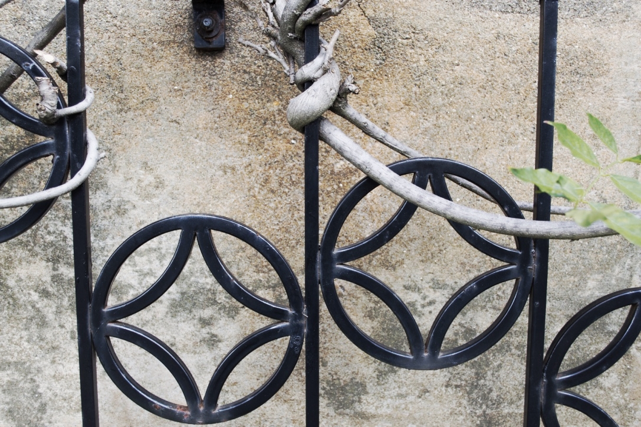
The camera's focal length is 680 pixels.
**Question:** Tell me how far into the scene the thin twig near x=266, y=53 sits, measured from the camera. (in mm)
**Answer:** 520

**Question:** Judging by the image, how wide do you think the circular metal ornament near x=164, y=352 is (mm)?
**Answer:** 154

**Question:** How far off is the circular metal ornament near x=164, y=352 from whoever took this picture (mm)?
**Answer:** 507

